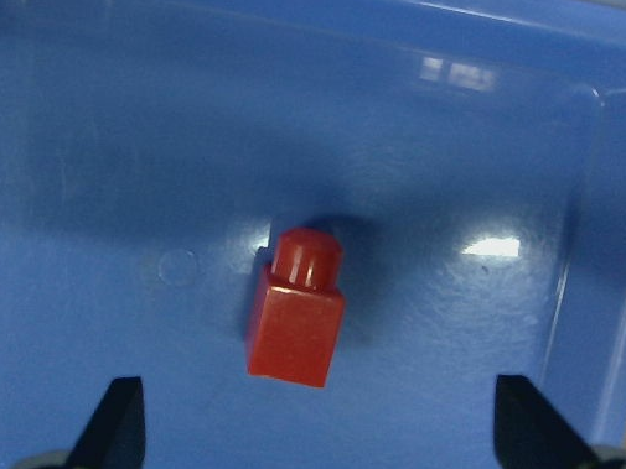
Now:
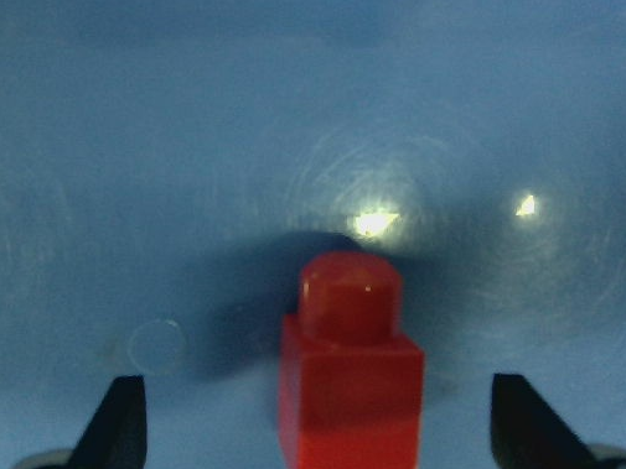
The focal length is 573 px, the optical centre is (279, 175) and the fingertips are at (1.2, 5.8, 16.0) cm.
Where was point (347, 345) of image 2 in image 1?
[298, 288]
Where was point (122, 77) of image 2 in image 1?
[192, 87]
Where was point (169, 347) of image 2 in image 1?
[185, 269]
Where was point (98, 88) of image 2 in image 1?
[175, 91]
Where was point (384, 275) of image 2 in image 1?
[331, 247]
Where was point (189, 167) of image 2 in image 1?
[222, 154]
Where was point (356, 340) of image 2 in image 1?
[304, 286]
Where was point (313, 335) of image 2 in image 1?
[277, 277]
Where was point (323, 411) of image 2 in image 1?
[273, 329]
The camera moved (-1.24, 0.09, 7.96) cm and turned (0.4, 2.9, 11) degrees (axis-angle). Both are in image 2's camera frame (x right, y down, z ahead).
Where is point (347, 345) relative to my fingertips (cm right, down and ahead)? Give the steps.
Match in image 1: (298, 288)
Lens distortion: small
Corrected for the turn = (298, 288) rotated by (-0.4, -2.9, -11) degrees = (291, 289)
Shift in x = 291 − 347 = -56 px
Pixels from centre = 291 − 279 = 12 px
Depth = (focal length × move right − pixels from centre × move ahead) / shift = (573 × (-1.24) − 12 × 7.96) / (-56) = (-710.52 − 95.52) / (-56) = -806.04 / (-56) = 14.4 cm
Right of the camera = (x − centre x) × depth / focal length = (347 − 279) × 14.4 / 573 = 1.7 cm
Down from the camera = (y − centre y) × depth / focal length = (345 − 175) × 14.4 / 573 = 4.3 cm
From the fingertips = (right, down, depth) − fingertips = (1.7, 4.3, 14.4) − (1.2, 5.8, 16.0) = (0.5, -1.5, -1.6) cm
Is that point where the fingertips would close? maybe
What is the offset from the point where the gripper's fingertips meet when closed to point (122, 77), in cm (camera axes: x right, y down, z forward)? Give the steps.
Match in image 1: (192, 87)
Lens distortion: small
Corrected for the turn = (192, 87) rotated by (-0.4, -2.9, -11) degrees = (147, 111)
Shift in y = 111 − 77 = 34 px
Pixels from centre = 111 − 175 = -64 px
Depth = (focal length × move down − pixels from centre × move ahead) / shift = (573 × 0.09 − (-64) × 7.96) / 34 = (51.57 − (-509.44)) / 34 = 561.01 / 34 = 16.5 cm
Right of the camera = (x − centre x) × depth / focal length = (122 − 279) × 16.5 / 573 = -4.5 cm
Down from the camera = (y − centre y) × depth / focal length = (77 − 175) × 16.5 / 573 = -2.8 cm
From the fingertips = (right, down, depth) − fingertips = (-4.5, -2.8, 16.5) − (1.2, 5.8, 16.0) = (-5.7, -8.6, 0.5) cm
Is that point where the fingertips would close? no
